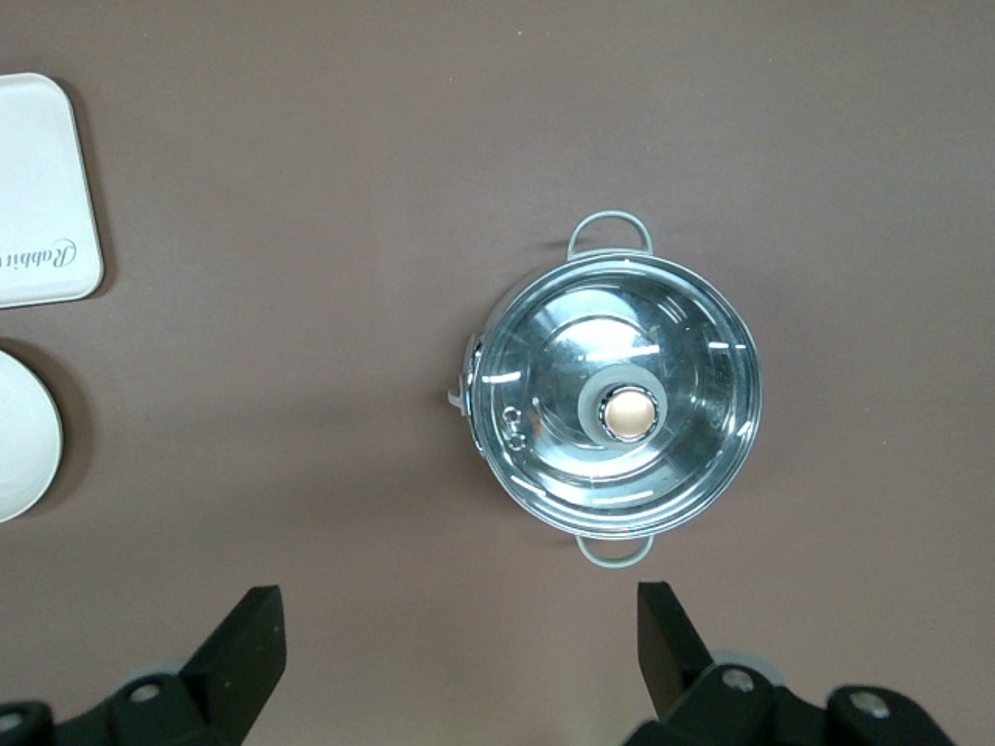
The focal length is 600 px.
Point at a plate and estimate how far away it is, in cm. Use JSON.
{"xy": [28, 415], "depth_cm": 63.3}
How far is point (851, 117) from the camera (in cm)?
58.8
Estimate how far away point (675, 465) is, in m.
0.556
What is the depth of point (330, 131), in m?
0.594
